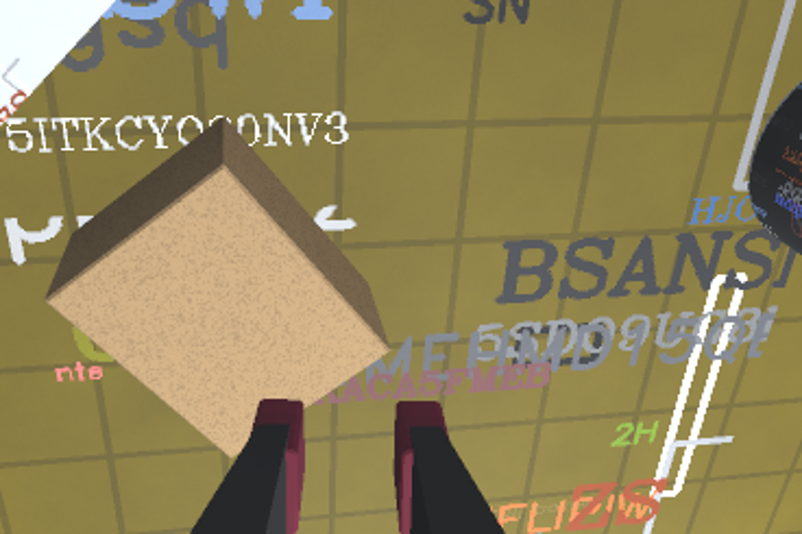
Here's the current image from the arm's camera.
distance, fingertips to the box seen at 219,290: 2 inches.
